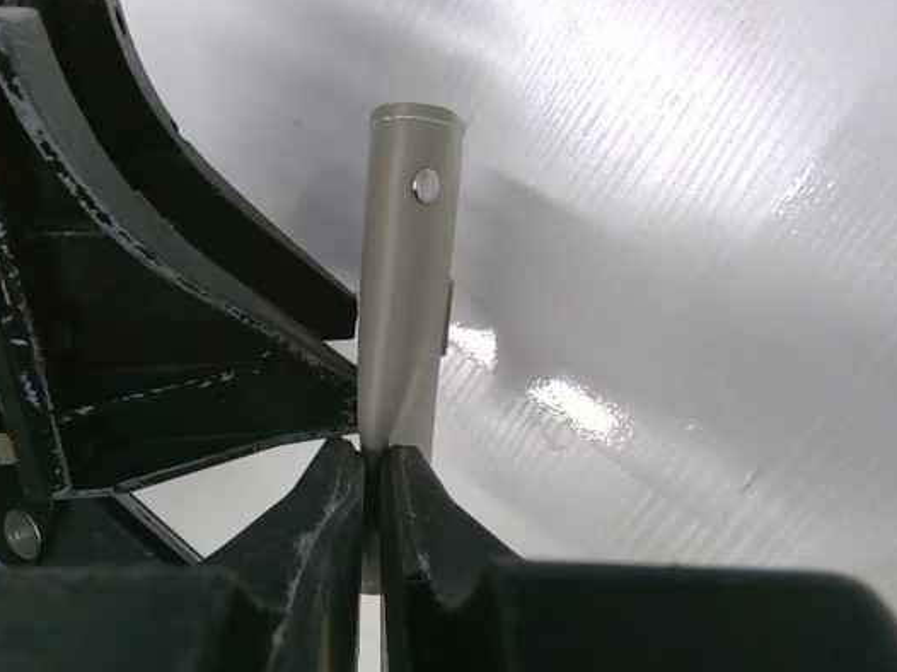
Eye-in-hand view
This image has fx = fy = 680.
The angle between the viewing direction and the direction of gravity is 19 deg.
